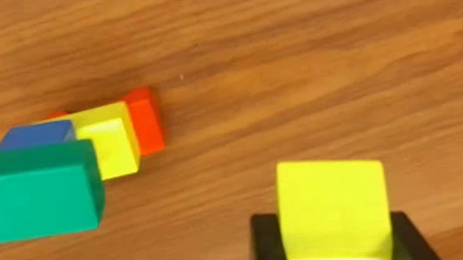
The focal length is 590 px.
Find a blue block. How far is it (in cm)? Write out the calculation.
Location: (55, 132)
Edges: (1, 141), (74, 128)
Span in pixels = √((74 - 1)² + (141 - 128)²) = 74 px
Real span ≈ 3.1 cm
Depth = focal length · real span / span in pixels = 590 · 3.1 / 74 = 24.7 cm
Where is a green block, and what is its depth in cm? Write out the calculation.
Location: (20, 194)
Edges: (10, 151), (22, 239)
Span in pixels = √((22 - 10)² + (239 - 151)²) = 89 px
Real span ≈ 3.6 cm
Depth = focal length · real span / span in pixels = 590 · 3.6 / 89 = 23.9 cm
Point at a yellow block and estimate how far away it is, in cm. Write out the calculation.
Location: (331, 192)
Edges: (280, 225), (390, 222)
Span in pixels = √((390 - 280)² + (225 - 222)²) = 110 px
Real span ≈ 2.9 cm
Depth = focal length · real span / span in pixels = 590 · 2.9 / 110 = 15.6 cm
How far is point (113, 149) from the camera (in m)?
0.281
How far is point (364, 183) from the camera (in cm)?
16.4
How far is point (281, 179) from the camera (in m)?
0.164
